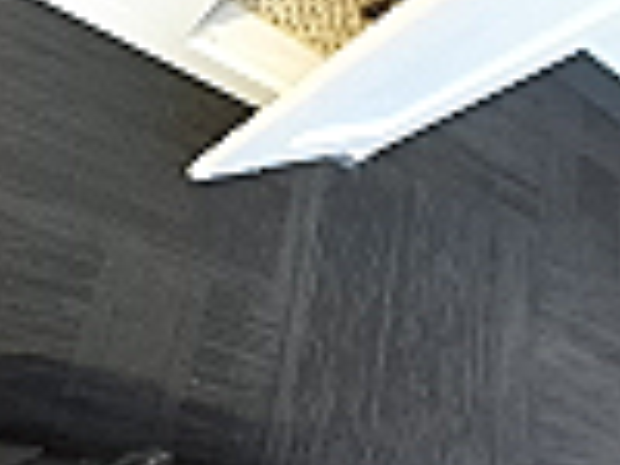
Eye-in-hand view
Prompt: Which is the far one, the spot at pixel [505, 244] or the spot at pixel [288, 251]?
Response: the spot at pixel [505, 244]

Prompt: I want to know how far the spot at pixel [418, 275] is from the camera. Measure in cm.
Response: about 111.0 cm

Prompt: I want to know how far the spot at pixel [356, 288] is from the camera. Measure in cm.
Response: about 100.8 cm

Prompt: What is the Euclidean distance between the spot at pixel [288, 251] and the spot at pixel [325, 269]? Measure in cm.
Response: about 8.1 cm

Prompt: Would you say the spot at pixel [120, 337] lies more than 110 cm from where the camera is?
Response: no

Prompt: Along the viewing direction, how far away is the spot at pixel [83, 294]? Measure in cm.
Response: about 71.5 cm

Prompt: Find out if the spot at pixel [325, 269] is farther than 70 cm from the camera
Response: yes

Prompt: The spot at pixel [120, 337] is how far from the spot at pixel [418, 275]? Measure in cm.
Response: about 60.1 cm

